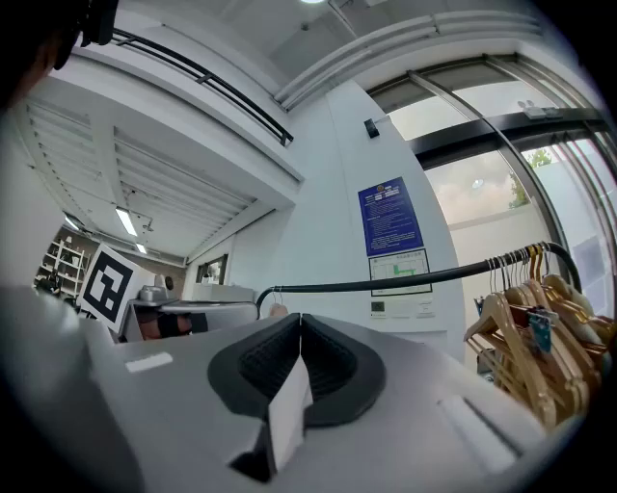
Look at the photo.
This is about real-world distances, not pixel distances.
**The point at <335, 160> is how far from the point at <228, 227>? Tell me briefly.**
Straight line: 1.96 metres.

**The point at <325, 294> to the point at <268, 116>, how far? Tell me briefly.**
2.31 metres

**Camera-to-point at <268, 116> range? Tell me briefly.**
Estimated at 1.61 metres.

